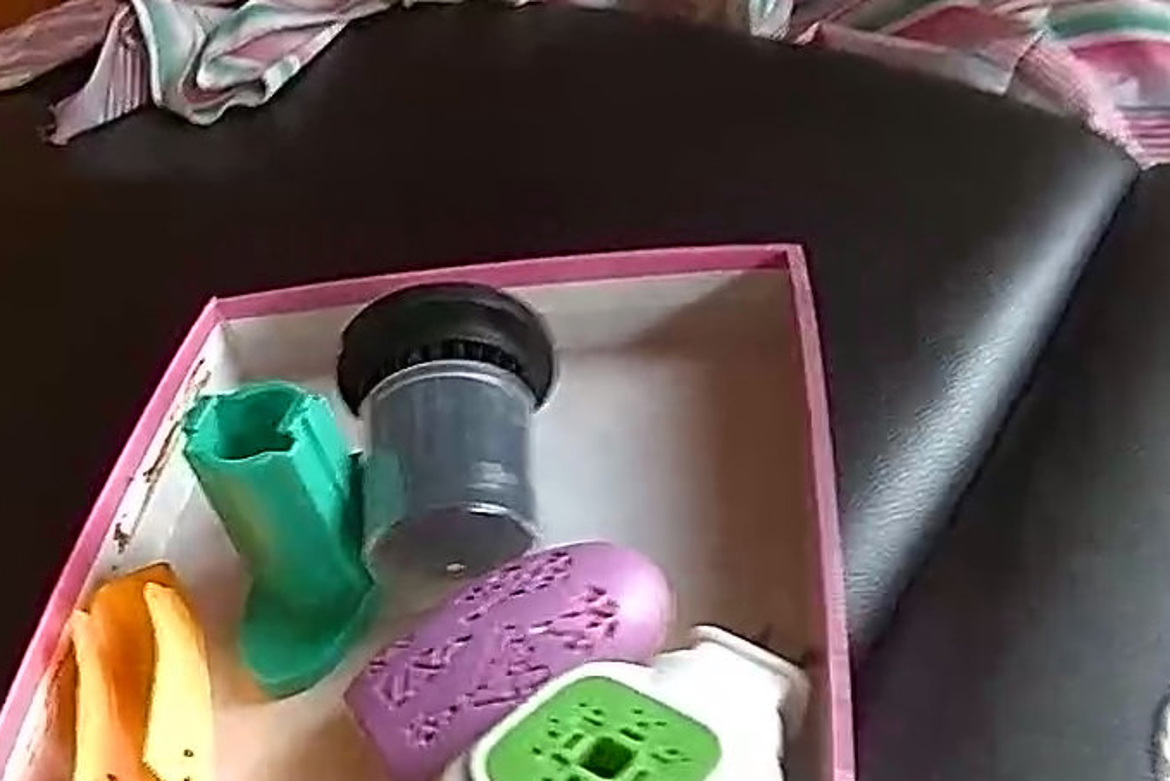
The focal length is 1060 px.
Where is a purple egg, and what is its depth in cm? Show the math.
Location: (512, 654)
Edges: (362, 731), (654, 564)
Apparent size = √((654 - 362)² + (731 - 564)²) = 336 px
Actual size ≈ 7.1 cm
Distance from the camera = focal length × actual size / apparent size = 1060 × 7.1 / 336 = 22.4 cm
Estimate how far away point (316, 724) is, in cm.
24.4
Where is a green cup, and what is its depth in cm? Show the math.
Location: (280, 516)
Edges: (248, 384), (333, 670)
Apparent size = √((333 - 248)² + (670 - 384)²) = 298 px
Actual size ≈ 7.2 cm
Distance from the camera = focal length × actual size / apparent size = 1060 × 7.2 / 298 = 25.6 cm
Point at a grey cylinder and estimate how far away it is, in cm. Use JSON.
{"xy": [452, 447], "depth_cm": 24.2}
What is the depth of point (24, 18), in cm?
84.5
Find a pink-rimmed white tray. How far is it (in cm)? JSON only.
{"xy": [822, 533], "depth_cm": 22.0}
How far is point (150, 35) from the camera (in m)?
0.495
